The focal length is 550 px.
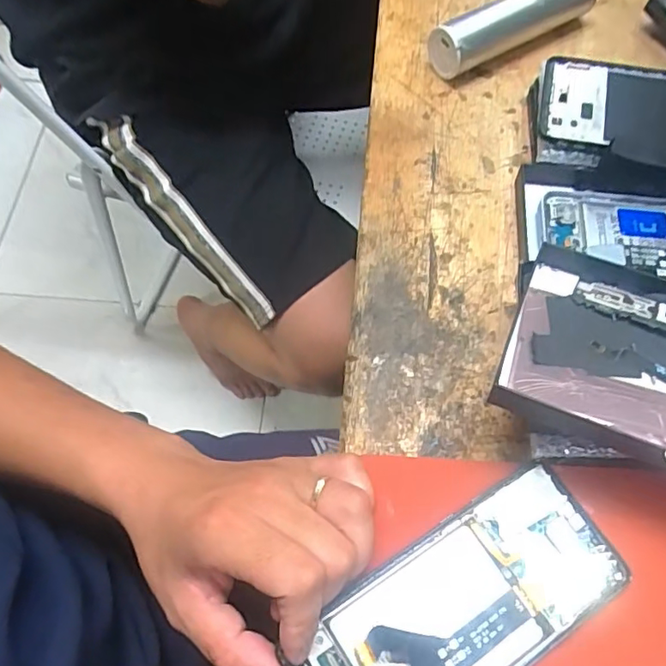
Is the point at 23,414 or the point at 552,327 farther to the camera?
the point at 23,414

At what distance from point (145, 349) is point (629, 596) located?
1.007m

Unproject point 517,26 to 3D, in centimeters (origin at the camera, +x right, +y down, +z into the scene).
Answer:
(13.1, -21.2, 40.5)

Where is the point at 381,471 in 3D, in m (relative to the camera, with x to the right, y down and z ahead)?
(0.026, 0.073, 0.278)

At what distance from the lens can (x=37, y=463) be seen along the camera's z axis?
30.8 cm

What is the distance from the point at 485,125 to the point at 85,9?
1.348ft

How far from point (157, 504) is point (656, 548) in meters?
0.255

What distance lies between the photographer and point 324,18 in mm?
648

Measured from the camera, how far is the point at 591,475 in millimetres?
275

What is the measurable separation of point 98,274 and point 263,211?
0.608 m

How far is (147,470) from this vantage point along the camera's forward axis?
0.286m

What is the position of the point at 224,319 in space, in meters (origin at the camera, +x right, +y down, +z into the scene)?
(-0.148, -0.014, 0.791)

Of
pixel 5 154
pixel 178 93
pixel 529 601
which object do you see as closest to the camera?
pixel 529 601

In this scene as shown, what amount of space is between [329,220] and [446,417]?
43.7 centimetres

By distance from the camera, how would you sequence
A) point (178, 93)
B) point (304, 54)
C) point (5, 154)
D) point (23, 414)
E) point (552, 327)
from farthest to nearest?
point (5, 154) → point (304, 54) → point (178, 93) → point (23, 414) → point (552, 327)

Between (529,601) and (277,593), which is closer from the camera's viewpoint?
(277,593)

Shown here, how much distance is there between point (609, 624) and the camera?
0.244 meters

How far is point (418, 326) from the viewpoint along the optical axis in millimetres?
327

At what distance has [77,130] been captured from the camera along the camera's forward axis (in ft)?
2.148

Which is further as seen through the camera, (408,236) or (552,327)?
(408,236)

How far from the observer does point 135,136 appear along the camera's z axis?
24.85 inches

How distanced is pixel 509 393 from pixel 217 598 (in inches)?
6.59

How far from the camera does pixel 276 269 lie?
2.400 feet
